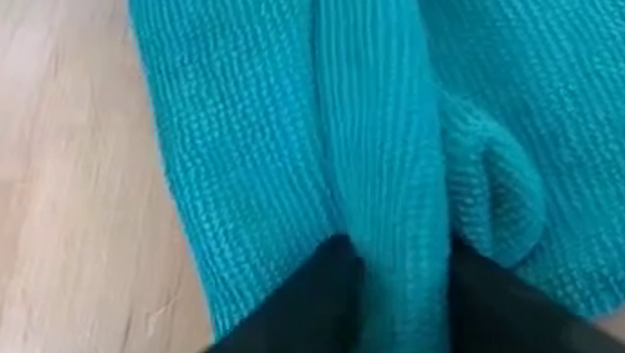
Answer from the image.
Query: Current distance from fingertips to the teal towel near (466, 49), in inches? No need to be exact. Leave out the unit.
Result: 2
